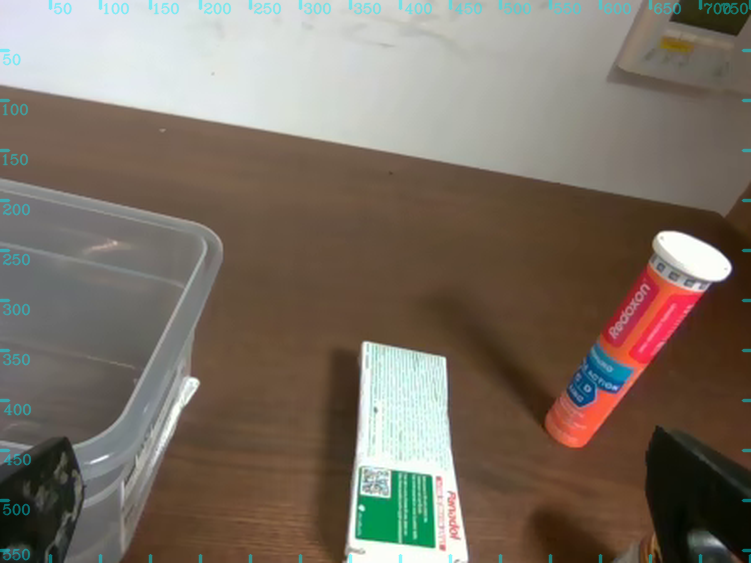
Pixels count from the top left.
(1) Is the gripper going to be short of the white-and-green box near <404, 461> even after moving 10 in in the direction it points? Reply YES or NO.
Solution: NO
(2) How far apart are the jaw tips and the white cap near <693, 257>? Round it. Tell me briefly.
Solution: 9 in.
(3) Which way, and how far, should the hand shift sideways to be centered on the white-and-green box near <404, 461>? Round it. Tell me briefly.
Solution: From here, 1 in to the right.
